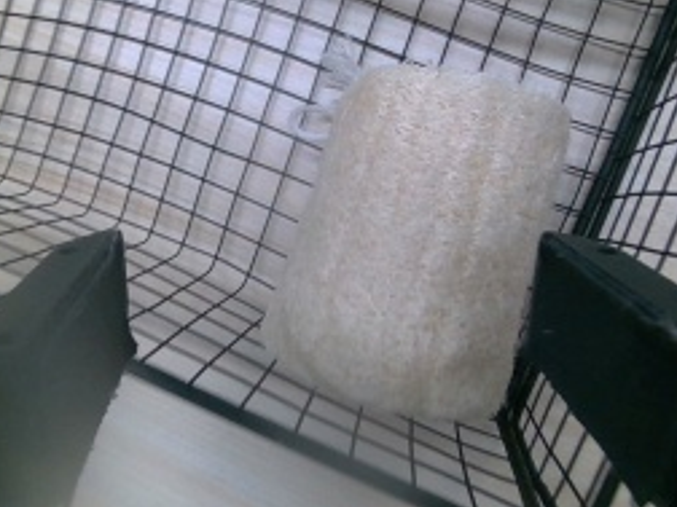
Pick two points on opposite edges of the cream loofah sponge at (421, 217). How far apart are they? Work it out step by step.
Physical size ~ 7.9 cm
Endpoints: (381, 410), (453, 69)
Size in pixels = sqrt((453 - 381)**2 + (410 - 69)**2) = 349 px
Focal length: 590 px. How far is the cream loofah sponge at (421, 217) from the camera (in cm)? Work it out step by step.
Distance from the camera = focal length * physical size / size in pixels = 590 * 7.9 / 349 = 13.4 cm
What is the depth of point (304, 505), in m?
0.20
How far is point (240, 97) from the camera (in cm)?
20.6
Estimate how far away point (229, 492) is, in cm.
21.1
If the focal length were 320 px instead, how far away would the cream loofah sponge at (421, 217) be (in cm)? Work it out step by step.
Distance from the camera = focal length * physical size / size in pixels = 320 * 7.9 / 349 = 7.2 cm
